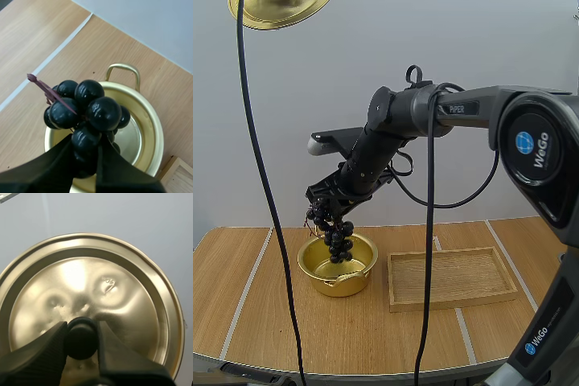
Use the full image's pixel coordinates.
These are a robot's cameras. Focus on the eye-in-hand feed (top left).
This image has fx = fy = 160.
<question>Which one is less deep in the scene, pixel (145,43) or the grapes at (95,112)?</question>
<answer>grapes at (95,112)</answer>
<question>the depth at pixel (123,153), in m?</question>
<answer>0.262</answer>
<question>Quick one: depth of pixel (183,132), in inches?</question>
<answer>10.4</answer>
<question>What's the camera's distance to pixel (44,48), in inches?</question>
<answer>14.6</answer>
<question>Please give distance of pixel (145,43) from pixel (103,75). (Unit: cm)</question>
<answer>11.2</answer>
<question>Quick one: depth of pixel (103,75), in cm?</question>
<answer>32.4</answer>
